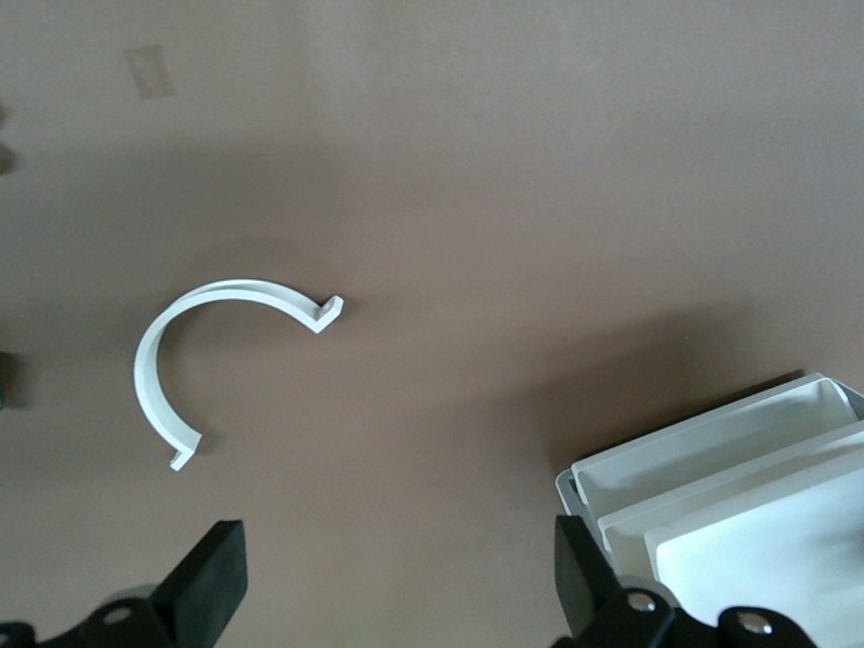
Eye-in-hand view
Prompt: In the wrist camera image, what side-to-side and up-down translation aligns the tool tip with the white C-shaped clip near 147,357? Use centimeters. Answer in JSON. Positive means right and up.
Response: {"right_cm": -21, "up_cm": 2}

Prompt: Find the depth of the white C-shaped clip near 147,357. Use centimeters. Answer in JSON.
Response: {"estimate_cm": 40}

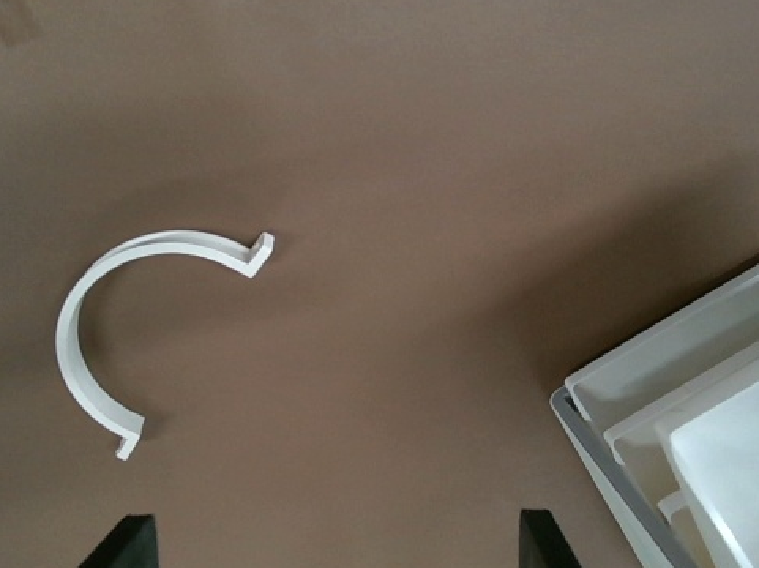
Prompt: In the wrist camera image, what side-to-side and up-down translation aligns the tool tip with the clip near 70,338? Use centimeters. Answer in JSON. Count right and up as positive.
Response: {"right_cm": -20, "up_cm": 1}

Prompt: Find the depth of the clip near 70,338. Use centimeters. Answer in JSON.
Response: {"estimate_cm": 41}

